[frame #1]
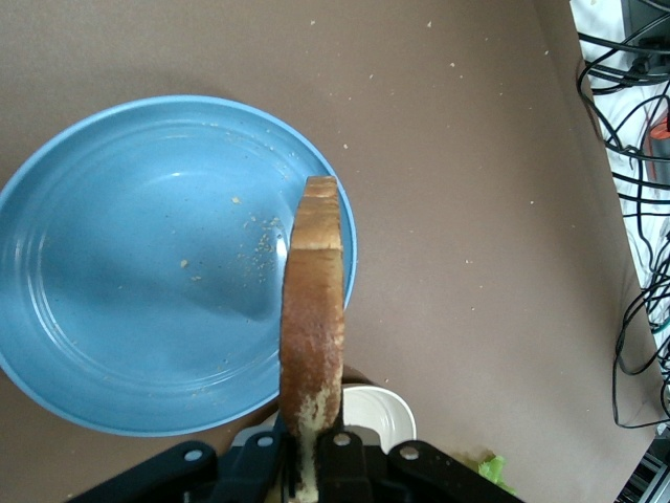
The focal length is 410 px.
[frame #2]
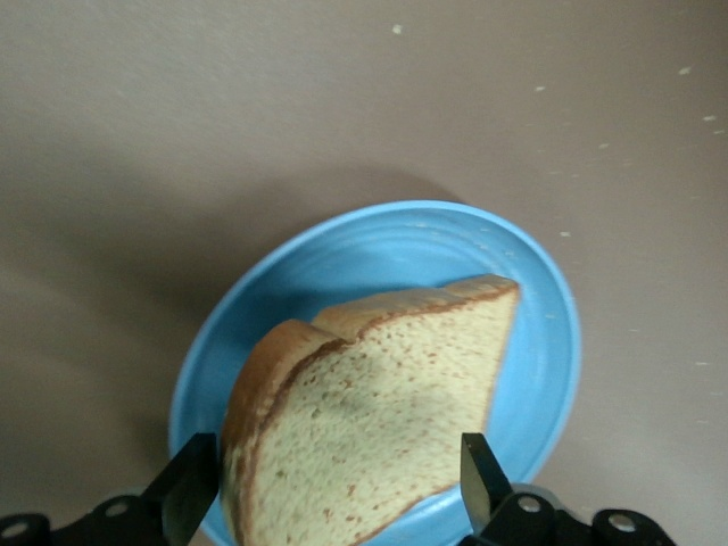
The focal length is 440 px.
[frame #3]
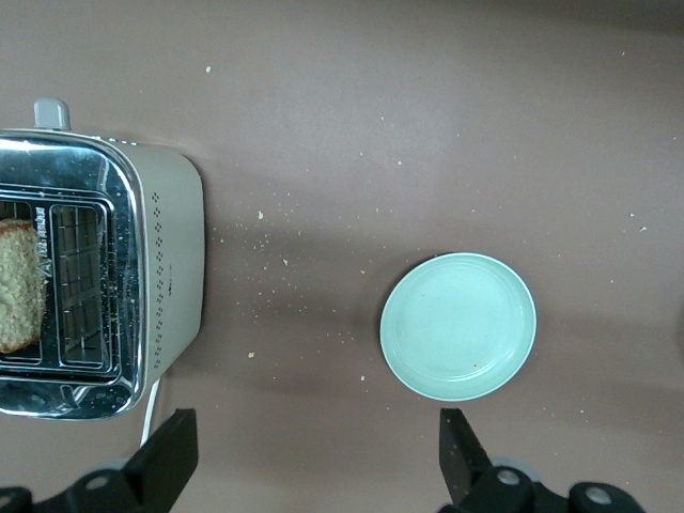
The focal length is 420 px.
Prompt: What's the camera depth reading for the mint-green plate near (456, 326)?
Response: 54 cm

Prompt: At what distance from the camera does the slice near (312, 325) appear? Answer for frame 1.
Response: 9 cm

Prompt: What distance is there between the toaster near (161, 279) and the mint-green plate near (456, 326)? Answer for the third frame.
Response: 36 cm

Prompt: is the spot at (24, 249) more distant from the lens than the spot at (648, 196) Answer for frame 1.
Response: no

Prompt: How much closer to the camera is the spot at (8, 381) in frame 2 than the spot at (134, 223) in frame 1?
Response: 4 cm

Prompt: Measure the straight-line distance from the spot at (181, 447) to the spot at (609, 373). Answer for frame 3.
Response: 61 cm

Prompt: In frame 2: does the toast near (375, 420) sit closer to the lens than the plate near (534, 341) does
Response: yes

